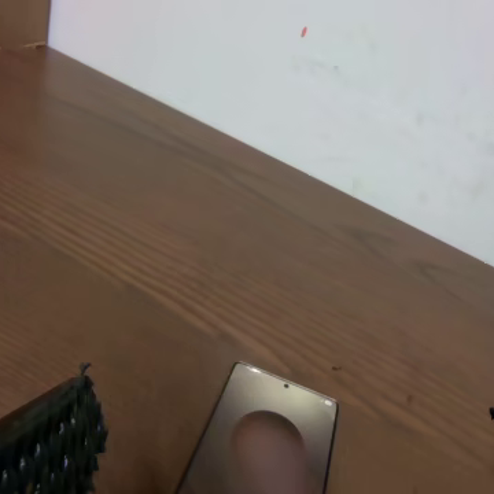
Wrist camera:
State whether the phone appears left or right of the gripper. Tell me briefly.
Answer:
Easy: left.
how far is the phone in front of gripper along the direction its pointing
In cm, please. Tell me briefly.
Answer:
Approximately 11.1 cm.
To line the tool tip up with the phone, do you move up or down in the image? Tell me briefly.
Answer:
It's down.
